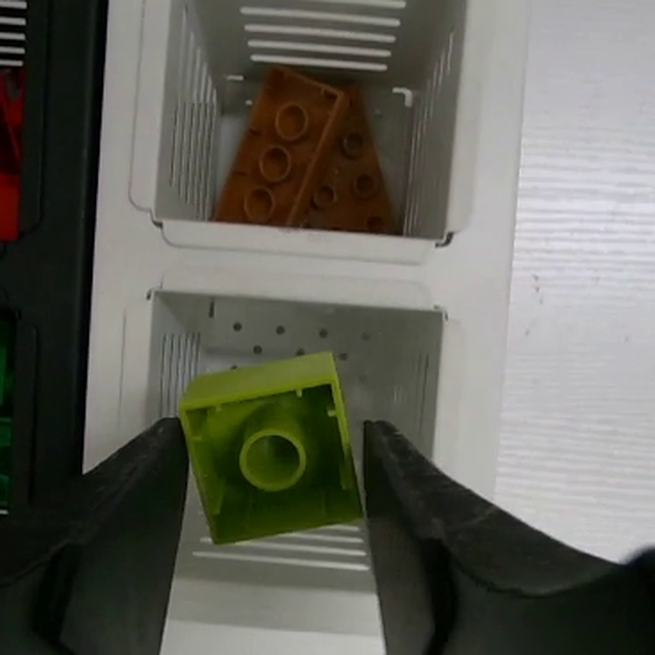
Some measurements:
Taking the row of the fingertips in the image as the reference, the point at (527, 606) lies below it.
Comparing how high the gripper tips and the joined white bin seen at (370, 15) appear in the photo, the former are lower.
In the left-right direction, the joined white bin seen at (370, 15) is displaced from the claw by 3 centimeters right.
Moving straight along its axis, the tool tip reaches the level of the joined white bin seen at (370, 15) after 13 centimeters.
